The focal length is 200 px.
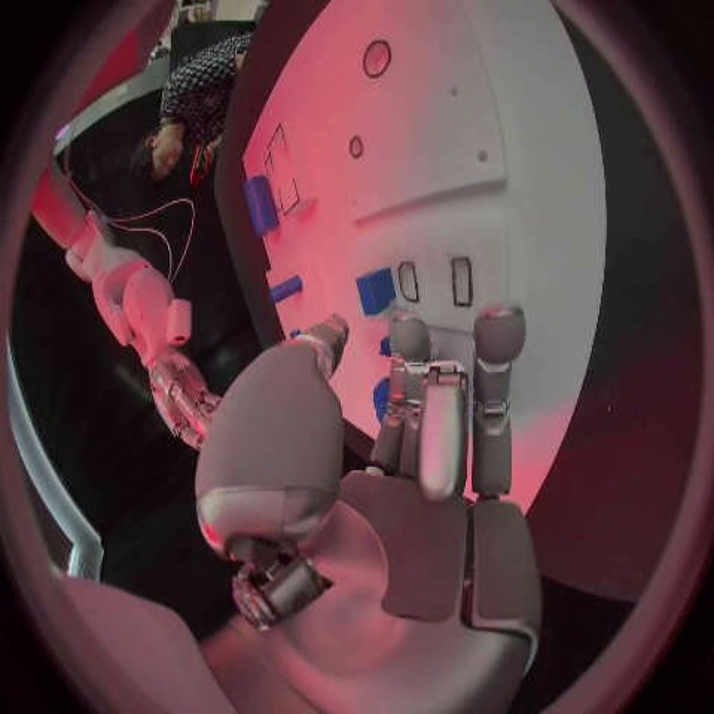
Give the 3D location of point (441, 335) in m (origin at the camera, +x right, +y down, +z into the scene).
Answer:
(0.059, -0.013, 0.139)

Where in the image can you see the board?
(506, 121)

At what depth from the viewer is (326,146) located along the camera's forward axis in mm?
132

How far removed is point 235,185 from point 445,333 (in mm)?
453

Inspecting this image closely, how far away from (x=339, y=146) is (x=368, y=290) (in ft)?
0.312

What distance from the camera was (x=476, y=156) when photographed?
0.230 feet

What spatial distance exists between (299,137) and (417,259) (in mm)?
147

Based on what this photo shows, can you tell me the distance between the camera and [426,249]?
0.114 m

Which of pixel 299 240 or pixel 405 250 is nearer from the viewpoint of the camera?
pixel 405 250

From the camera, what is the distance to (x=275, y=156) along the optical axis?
159 millimetres

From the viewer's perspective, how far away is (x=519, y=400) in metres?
0.110

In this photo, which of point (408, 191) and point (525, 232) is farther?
point (408, 191)

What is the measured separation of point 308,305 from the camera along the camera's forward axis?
25.4 cm

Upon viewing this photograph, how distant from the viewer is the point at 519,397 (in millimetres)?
109

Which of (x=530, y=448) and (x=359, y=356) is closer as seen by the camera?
(x=530, y=448)

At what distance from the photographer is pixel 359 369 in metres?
0.243

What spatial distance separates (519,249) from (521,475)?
142mm

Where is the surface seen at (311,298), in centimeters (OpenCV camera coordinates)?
(-5.8, -5.9, 24.0)
